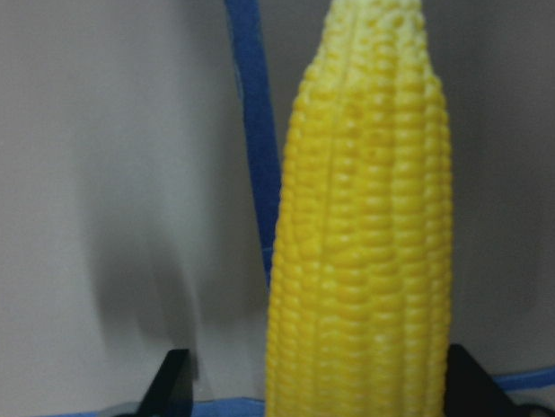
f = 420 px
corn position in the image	[364, 243]
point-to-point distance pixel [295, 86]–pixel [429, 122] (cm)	4.9
